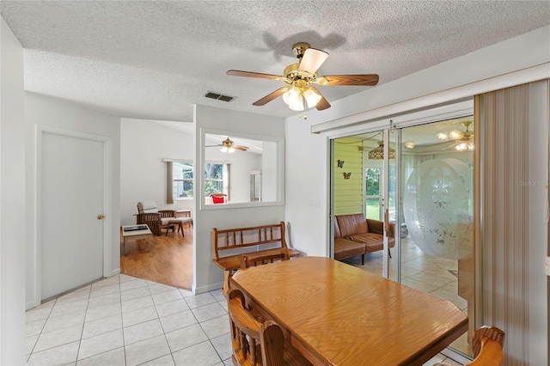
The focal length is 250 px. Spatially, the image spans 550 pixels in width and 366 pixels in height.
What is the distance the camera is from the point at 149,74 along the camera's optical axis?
2293 millimetres

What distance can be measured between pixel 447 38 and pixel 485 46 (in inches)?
14.3

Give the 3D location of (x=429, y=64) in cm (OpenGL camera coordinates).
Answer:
(130, 99, -211)

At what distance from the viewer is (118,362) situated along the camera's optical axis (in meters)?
1.96

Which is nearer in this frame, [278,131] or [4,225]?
[4,225]

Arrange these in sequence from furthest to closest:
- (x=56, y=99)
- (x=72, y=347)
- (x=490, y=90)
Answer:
1. (x=56, y=99)
2. (x=72, y=347)
3. (x=490, y=90)

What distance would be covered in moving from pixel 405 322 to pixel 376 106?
2.06 meters

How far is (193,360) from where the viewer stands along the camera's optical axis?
1996 millimetres

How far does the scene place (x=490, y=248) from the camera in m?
1.78

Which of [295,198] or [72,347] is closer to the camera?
[72,347]

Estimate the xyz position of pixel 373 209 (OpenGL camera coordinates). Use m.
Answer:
(1.27, -0.34, -3.23)

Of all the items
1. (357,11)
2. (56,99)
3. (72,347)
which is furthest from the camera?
(56,99)

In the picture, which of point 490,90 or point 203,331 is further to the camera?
point 203,331

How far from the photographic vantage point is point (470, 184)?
199 centimetres

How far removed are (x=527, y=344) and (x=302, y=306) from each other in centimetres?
157

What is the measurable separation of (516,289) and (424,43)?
1793 mm

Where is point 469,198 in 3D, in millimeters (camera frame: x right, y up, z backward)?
(1568, -121, -2016)

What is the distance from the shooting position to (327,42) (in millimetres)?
1746

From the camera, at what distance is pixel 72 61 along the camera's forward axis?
80.9 inches

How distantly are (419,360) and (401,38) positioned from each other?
1862mm

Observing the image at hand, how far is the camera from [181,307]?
2836 millimetres

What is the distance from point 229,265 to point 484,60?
3.04 m

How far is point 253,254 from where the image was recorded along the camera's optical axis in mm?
3330
